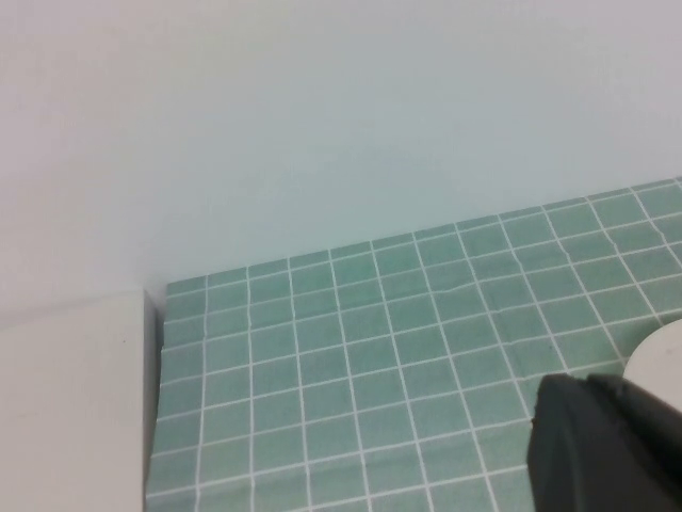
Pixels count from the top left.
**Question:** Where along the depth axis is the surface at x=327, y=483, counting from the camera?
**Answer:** 54 cm.

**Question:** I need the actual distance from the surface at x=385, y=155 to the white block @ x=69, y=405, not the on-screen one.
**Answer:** 40 cm.

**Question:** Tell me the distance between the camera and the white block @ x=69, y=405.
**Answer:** 65 cm.

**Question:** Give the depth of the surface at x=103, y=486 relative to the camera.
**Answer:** 58 cm.

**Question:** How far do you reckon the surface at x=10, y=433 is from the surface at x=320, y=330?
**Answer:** 32 cm.

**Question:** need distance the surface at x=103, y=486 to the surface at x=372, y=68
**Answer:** 44 cm.

